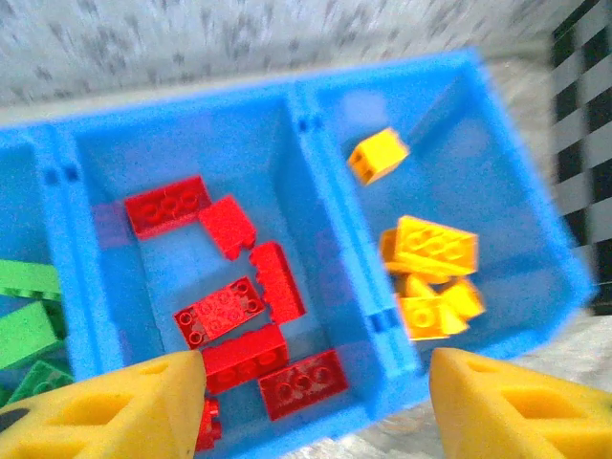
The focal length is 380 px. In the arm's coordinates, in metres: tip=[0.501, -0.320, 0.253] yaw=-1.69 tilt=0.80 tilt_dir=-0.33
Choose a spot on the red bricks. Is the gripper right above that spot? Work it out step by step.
Red bricks: pixel (241, 357)
Going straight down, the gripper lands at: (260, 363)
Gap right in the image ≈ -0.015 m
Gap up in the image ≈ 0.004 m
Image right, in the arm's axes = (cos(yaw), sin(yaw)) = (cos(-1.69), sin(-1.69)) = (-0.119, -0.993)
Image up, in the arm's axes = (-sin(yaw), cos(yaw)) = (0.993, -0.119)
Move = gap right × image right + gap up × image up = -0.015 × (-0.119, -0.993) + 0.004 × (0.993, -0.119) = (0.006, 0.014) m
Target = tip + move = (0.501, -0.320) + (0.006, 0.014) = (0.507, -0.306) m
Distance to move = √(0.006² + 0.014²) = 0.015 m
Lined up (within 0.02 m)? 0.015 < 0.02, so yes
